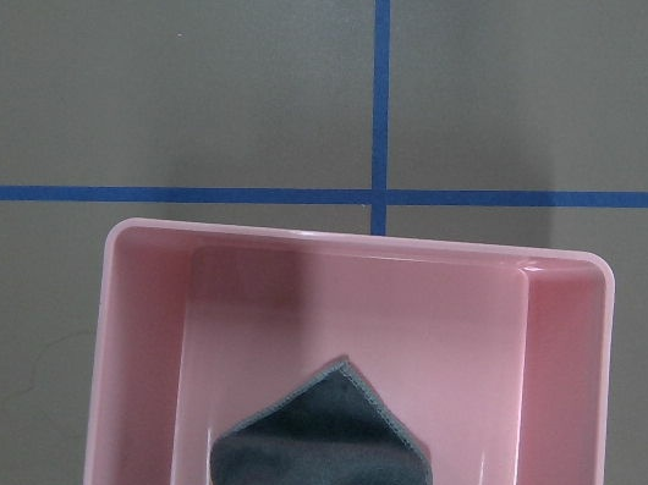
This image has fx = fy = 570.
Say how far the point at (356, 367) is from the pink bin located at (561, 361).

Roughly 128mm.

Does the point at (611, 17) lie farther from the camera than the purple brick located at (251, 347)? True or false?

I can't see the purple brick here.

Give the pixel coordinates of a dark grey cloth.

(319, 457)

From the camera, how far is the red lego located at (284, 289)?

This image doesn't seem to have a red lego in it.

